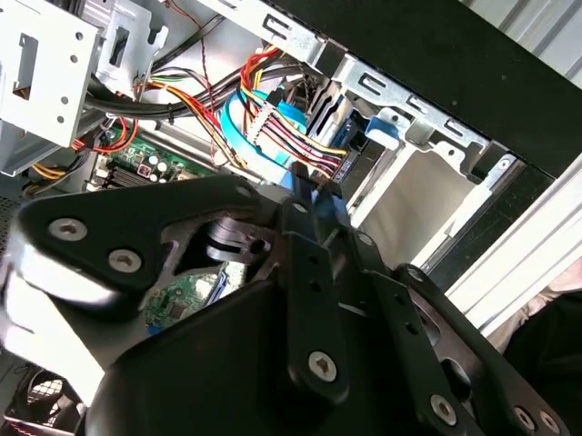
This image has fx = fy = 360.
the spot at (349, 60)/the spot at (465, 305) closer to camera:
the spot at (349, 60)
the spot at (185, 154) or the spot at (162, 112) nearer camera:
the spot at (162, 112)
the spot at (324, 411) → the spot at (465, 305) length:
46 cm
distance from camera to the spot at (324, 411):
6 cm
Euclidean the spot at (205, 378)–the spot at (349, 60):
14 cm
